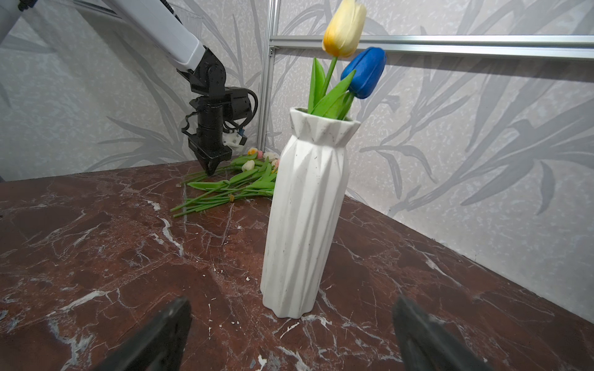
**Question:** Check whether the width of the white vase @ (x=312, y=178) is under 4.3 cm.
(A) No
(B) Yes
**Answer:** (A)

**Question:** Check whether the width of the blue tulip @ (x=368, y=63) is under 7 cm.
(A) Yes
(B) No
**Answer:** (A)

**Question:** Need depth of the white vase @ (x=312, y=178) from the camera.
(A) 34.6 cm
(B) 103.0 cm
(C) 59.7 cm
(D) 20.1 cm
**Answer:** (D)

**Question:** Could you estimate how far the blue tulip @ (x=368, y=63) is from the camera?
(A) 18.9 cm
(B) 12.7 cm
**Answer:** (A)

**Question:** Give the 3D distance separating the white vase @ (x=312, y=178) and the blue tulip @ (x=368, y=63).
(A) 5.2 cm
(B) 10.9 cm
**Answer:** (B)

